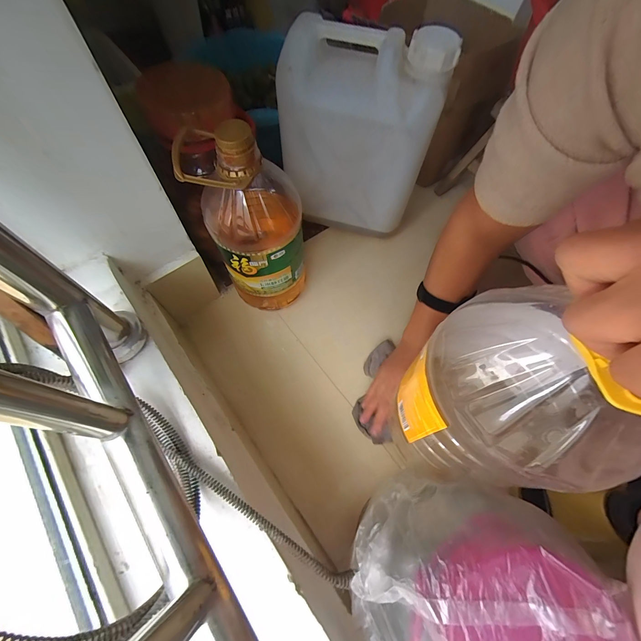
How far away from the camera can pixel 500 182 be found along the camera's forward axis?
0.274m

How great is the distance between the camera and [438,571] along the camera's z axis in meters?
0.214

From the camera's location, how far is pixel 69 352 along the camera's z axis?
0.817ft

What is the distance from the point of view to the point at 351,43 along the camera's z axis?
451 millimetres

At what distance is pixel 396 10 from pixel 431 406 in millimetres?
826

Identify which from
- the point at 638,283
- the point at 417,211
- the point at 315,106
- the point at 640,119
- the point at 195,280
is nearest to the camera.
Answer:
the point at 638,283

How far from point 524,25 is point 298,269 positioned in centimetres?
64.7

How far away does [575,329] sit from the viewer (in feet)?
0.443

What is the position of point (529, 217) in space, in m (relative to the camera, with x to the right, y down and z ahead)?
(0.202, -0.100, 0.290)

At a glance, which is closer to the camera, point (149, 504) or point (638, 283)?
point (638, 283)

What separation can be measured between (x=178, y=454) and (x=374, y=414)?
0.297 m

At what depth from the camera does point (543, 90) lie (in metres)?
0.199

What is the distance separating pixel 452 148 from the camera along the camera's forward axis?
68.5 centimetres

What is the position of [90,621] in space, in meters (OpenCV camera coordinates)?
(-0.165, 0.215, 0.214)

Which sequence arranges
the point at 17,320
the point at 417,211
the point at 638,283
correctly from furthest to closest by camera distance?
1. the point at 417,211
2. the point at 17,320
3. the point at 638,283

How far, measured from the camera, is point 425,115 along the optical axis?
1.433ft

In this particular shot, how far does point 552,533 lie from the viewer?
251mm

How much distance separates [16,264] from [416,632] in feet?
1.338

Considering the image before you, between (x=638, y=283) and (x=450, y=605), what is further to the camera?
(x=450, y=605)

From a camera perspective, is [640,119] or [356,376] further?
[356,376]

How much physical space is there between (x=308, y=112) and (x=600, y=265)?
47.9 cm

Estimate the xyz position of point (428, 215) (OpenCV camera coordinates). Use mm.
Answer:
(271, -263, 754)

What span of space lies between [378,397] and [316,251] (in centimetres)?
35.0
